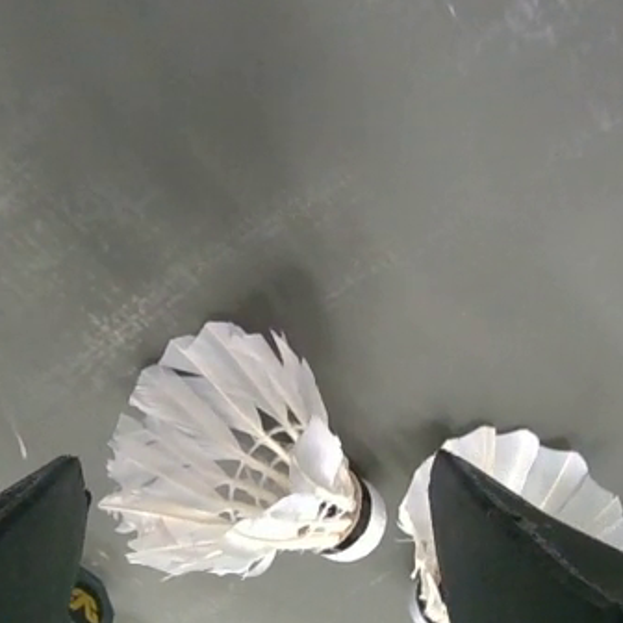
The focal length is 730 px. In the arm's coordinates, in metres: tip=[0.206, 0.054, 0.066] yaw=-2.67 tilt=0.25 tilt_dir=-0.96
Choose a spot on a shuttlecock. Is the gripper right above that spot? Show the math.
Shuttlecock: pixel (230, 473)
Going straight down, the gripper lands at: (269, 338)
Error right in the picture: about -0.010 m
Error up in the picture: about -0.039 m
Picture right, in the arm's axes = (cos(yaw), sin(yaw)) = (cos(-2.67), sin(-2.67)) = (-0.891, -0.454)
Picture up, in the arm's axes = (-sin(yaw), cos(yaw)) = (0.454, -0.891)
Move = error right * picture right + error up * picture up = -0.010 * (-0.891, -0.454) + (-0.039) * (0.454, -0.891) = (-0.009, 0.039) m
Target = tip + move = (0.206, 0.054) + (-0.009, 0.039) = (0.197, 0.093) m
Distance to move = sqrt((-0.009)^2 + 0.039^2) = 0.040 m
Lined up (within 0.02 m)? 0.040 >= 0.02, so no
